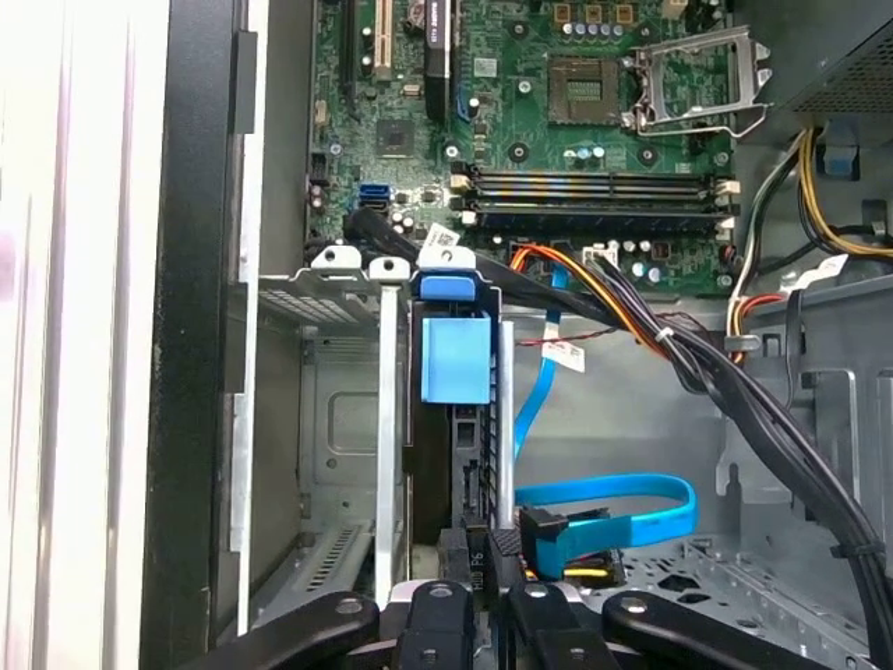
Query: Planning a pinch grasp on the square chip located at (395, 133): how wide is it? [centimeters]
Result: Around 2.1 centimeters
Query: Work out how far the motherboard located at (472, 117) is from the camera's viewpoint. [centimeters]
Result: Around 32.0 centimeters
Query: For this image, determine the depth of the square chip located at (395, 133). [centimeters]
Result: Around 31.8 centimeters
